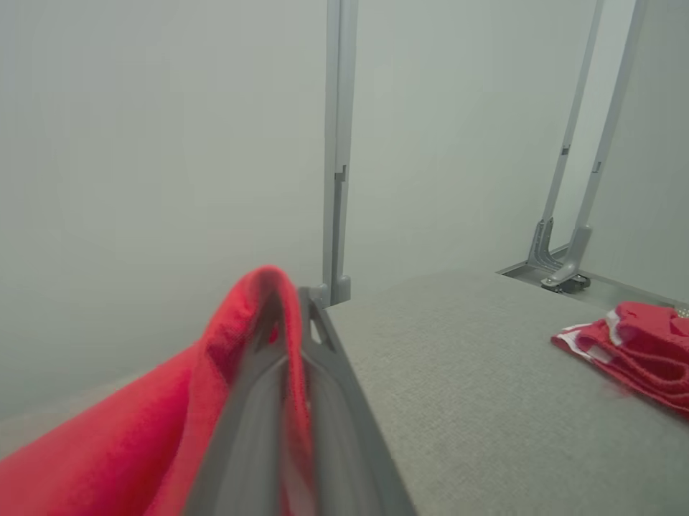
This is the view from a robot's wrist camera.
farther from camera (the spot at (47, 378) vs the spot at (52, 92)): spot at (47, 378)
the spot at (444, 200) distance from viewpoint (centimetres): 99.6
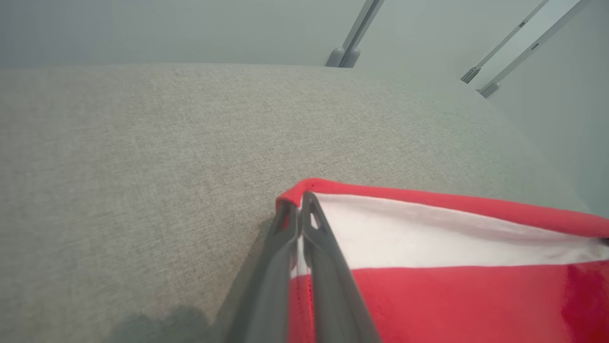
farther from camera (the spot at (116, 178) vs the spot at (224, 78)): spot at (224, 78)
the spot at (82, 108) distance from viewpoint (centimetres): 12.9
